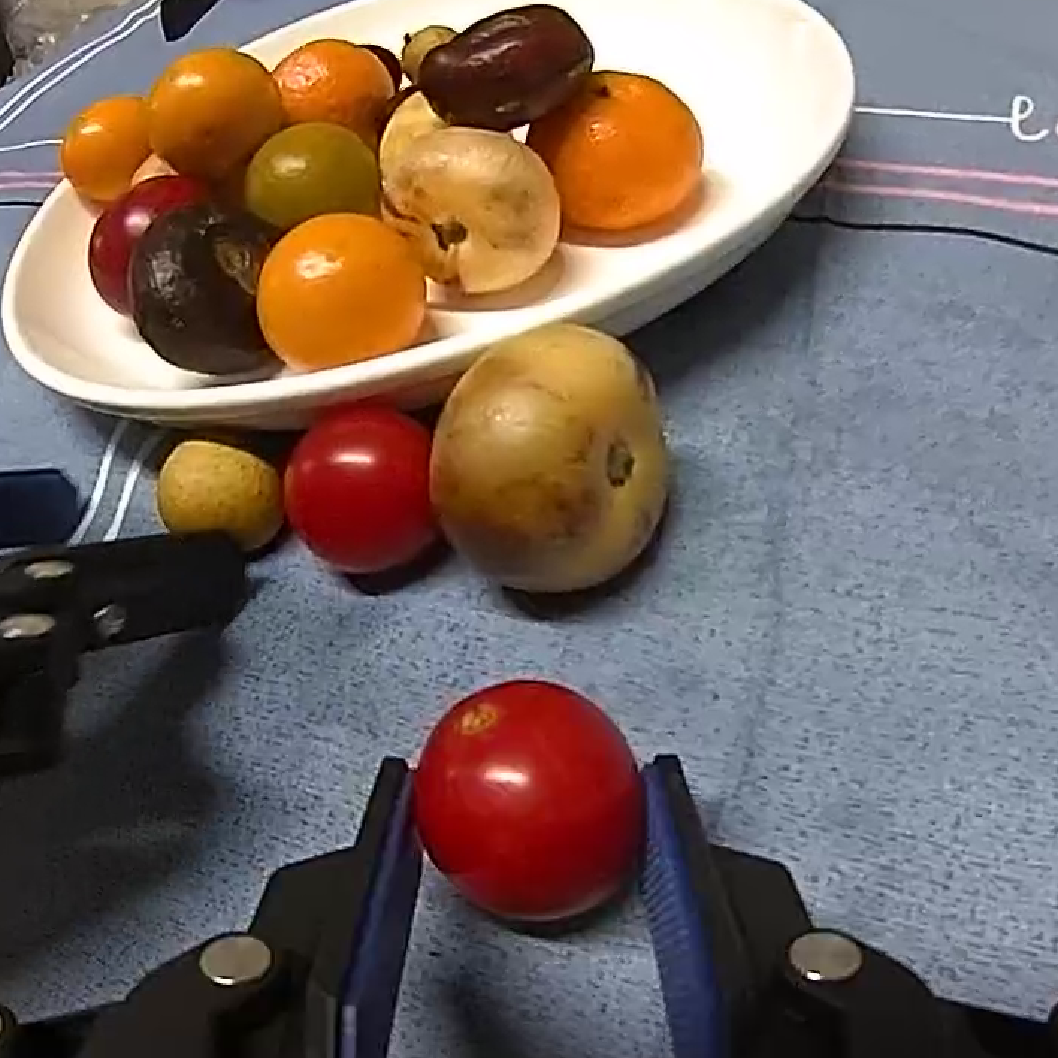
Suppose a pointer is wrongly resting on the large tan fruit at x=549, y=463 instead of the small tan fruit at x=209, y=484. To fix it, should it slide left or right in the picture?
left
If the wrist camera were rolled a half turn about its viewing axis before the shot, which side of the red tomato at x=525, y=780 would the small tan fruit at x=209, y=484 appear on, left or right?
right
If the gripper traveled in a straight line from the camera to each object, which trip would be longer, the small tan fruit at x=209, y=484 or the red tomato at x=525, y=780?
the small tan fruit
